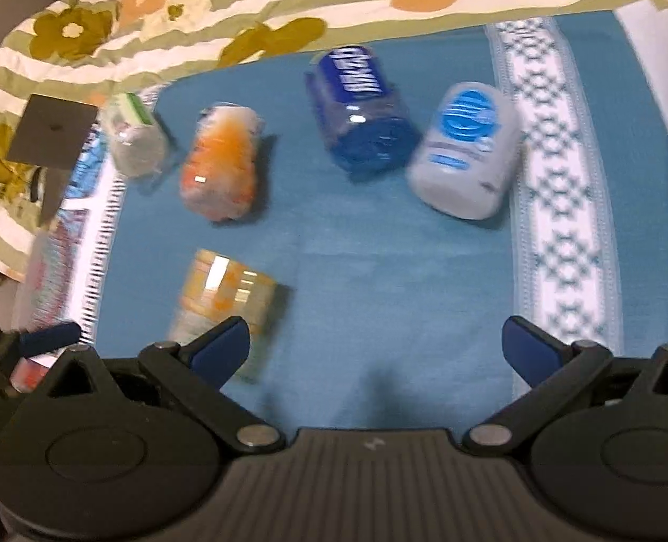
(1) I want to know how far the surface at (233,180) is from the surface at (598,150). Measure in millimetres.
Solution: 281
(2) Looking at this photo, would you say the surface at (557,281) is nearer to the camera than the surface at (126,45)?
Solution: Yes.
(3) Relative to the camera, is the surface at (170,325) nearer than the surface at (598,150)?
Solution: No.
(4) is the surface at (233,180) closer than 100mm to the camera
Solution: No.
